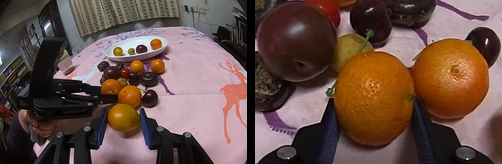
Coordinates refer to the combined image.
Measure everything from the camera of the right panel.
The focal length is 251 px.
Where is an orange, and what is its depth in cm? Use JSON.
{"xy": [373, 97], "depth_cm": 10.1}
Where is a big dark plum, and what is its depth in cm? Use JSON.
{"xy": [296, 42], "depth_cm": 11.0}
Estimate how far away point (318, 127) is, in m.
0.10
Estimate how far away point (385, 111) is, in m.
0.10
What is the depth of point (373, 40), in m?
0.15
